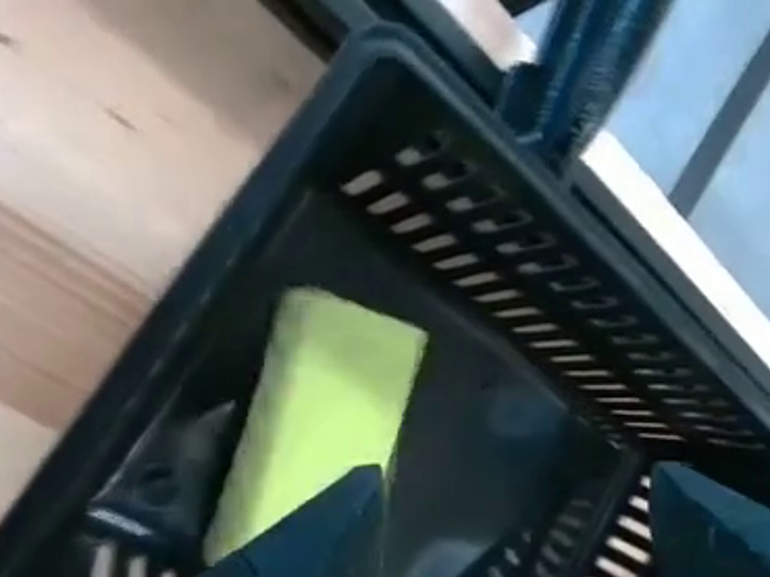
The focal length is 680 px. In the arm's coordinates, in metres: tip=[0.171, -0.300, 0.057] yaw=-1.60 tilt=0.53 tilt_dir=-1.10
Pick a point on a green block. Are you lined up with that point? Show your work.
Green block: pixel (319, 419)
Going straight down, the gripper lands at: (407, 435)
Error right in the picture ≈ -0.021 m
Error up in the picture ≈ 0.005 m
Picture right, in the arm's axes = (cos(yaw), sin(yaw)) = (cos(-1.60), sin(-1.60)) = (-0.029, -1.000)
Picture up, in the arm's axes = (-sin(yaw), cos(yaw)) = (1.000, -0.029)
Move = error right × picture right + error up × picture up = -0.021 × (-0.029, -1.000) + 0.005 × (1.000, -0.029) = (0.006, 0.021) m
Goal = tip + move = (0.171, -0.300) + (0.006, 0.021) = (0.177, -0.279) m
Length of the move = √(0.006² + 0.021²) = 0.022 m
Lined up (within 0.02 m)? 0.022 ≥ 0.02, so no
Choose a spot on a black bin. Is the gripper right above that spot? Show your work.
Black bin: pixel (490, 273)
Going straight down, the gripper lands at: (407, 435)
Error right in the picture ≈ 0.018 m
Error up in the picture ≈ 0.037 m
Picture right, in the arm's axes = (cos(yaw), sin(yaw)) = (cos(-1.60), sin(-1.60)) = (-0.029, -1.000)
Picture up, in the arm's axes = (-sin(yaw), cos(yaw)) = (1.000, -0.029)
Move = error right × picture right + error up × picture up = 0.018 × (-0.029, -1.000) + 0.037 × (1.000, -0.029) = (0.036, -0.019) m
Goal = tip + move = (0.171, -0.300) + (0.036, -0.019) = (0.207, -0.319) m
Length of the move = √(0.036² + (-0.019)²) = 0.041 m
Lined up (within 0.02 m)? 0.041 ≥ 0.02, so no
